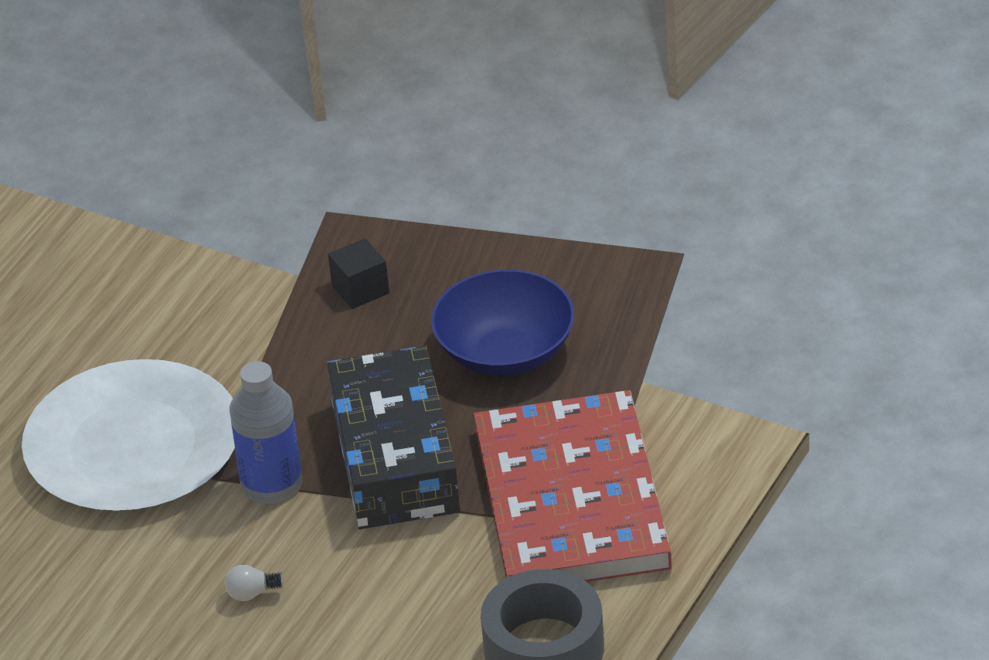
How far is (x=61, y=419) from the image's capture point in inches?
155.31

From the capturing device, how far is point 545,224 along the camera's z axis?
16.734 ft

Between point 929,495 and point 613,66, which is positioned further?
point 613,66

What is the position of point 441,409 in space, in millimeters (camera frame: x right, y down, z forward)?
(-51, 77, 3848)

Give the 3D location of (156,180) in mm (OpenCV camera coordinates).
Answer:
(-445, -197, 5218)

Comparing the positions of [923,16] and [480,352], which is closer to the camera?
[480,352]

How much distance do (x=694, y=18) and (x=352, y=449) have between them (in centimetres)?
155.8

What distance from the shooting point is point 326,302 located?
4066mm

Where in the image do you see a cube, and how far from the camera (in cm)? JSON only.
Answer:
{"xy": [358, 273], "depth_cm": 403.1}

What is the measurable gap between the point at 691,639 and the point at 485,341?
0.682 meters

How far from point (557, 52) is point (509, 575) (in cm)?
175.1

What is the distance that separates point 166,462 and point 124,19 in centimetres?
169.0

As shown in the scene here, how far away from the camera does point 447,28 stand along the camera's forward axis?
541.9 centimetres

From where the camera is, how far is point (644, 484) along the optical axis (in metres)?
3.804

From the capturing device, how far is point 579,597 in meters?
3.668

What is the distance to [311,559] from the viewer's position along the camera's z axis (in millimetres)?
3794

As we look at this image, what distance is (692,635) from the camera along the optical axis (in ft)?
14.911

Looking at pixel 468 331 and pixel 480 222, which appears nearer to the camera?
pixel 468 331

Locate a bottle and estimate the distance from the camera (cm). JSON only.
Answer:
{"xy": [265, 437], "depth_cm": 379.2}
